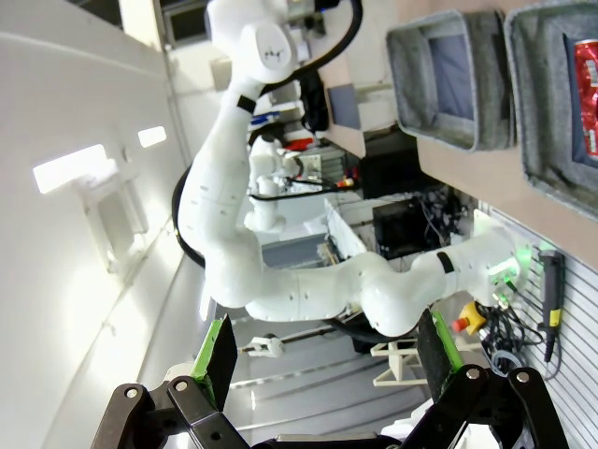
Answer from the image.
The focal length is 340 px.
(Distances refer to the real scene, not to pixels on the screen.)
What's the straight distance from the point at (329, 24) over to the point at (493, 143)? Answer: 13.3 ft.
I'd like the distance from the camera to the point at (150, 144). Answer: 13.0 ft.
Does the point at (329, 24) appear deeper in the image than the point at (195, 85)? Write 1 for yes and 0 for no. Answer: 0
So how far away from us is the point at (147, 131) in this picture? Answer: 12.8 ft.
